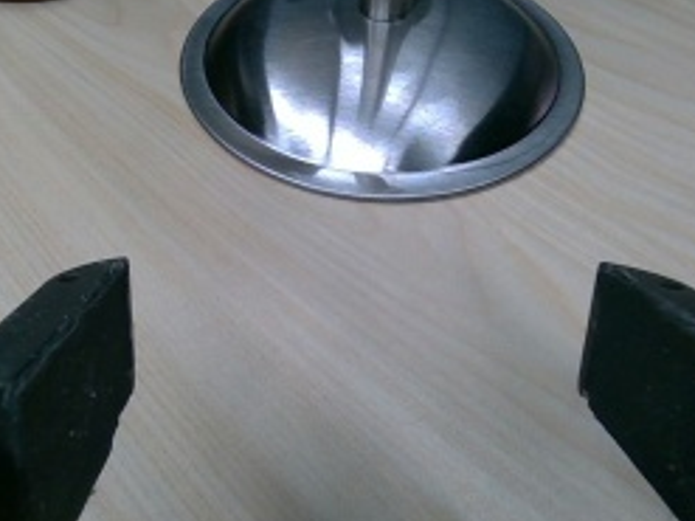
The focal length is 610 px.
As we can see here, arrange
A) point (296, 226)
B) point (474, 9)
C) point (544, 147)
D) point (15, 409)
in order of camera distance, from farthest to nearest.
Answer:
point (474, 9)
point (544, 147)
point (296, 226)
point (15, 409)

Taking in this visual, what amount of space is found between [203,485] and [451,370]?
0.07 meters

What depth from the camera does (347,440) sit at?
14.4 cm

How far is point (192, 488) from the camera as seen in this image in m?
0.14

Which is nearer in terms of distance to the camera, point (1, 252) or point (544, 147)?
point (1, 252)

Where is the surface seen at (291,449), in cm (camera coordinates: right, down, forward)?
(-1.3, 4.4, 14.2)

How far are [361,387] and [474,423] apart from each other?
0.03 meters

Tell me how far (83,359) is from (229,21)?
18.9 centimetres

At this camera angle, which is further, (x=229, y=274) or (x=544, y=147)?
(x=544, y=147)

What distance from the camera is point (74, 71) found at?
219mm

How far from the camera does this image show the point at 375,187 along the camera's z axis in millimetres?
189

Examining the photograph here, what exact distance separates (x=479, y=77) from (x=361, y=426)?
0.433 ft

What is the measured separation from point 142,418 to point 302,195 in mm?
81

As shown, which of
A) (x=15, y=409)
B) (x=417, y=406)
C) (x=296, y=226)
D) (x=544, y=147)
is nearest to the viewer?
(x=15, y=409)

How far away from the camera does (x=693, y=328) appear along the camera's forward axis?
7.9cm

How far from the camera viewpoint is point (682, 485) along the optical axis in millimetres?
82

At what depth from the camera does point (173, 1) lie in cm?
24.9

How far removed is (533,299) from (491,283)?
12 mm

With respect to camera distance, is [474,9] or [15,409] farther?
[474,9]

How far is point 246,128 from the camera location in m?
0.20

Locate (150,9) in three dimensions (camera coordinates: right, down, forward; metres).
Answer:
(-0.082, -0.104, 0.244)

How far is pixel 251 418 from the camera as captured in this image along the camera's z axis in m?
0.15

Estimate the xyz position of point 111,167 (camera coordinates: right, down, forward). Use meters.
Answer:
(-0.076, -0.030, 0.191)
